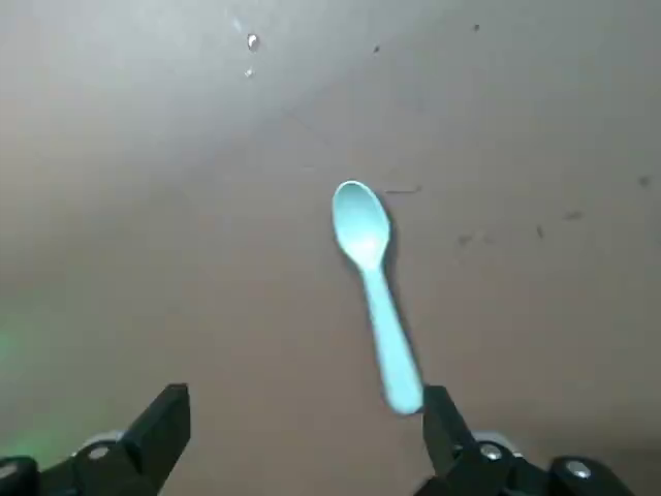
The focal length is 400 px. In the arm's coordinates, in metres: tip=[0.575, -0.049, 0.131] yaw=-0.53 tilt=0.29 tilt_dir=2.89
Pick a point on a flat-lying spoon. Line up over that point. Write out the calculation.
Flat-lying spoon: pixel (374, 290)
Where the gripper would land: (371, 294)
Offset right in the image ~ 0.002 m
Offset up in the image ~ 0.003 m
Image right, in the arm's axes = (cos(yaw), sin(yaw)) = (cos(-0.53), sin(-0.53)) = (0.863, -0.506)
Image up, in the arm's axes = (-sin(yaw), cos(yaw)) = (0.506, 0.863)
Move = offset right * image right + offset up * image up = 0.002 * (0.863, -0.506) + 0.003 * (0.506, 0.863) = (0.003, 0.002) m
Goal = tip + move = (0.575, -0.049) + (0.003, 0.002) = (0.578, -0.047) m
Distance to move = sqrt(0.003**2 + 0.002**2) = 0.004 m
Already lined up (within 0.02 m)? 0.004 < 0.02, so yes
